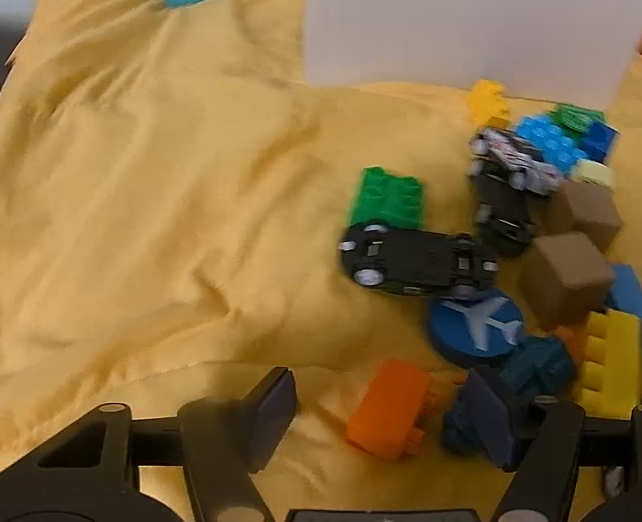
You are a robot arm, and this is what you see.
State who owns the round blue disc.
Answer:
The photo can't show who owns the round blue disc, so I can't tell.
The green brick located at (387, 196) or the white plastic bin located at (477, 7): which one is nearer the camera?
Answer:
The green brick is closest.
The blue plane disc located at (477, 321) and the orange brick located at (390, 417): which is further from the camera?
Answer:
Probably the blue plane disc.
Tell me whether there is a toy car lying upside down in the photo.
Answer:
Yes, there is.
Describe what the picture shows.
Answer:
A gripper's dark jaws reach over a wrinkled yellow cloth scattered with toy cars, colorful building bricks, brown blocks and a round blue disc.
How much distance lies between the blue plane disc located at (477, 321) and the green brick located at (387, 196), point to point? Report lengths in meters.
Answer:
Close to 0.069 metres.
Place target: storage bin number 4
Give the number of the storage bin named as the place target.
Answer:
The place target is storage bin number 4.
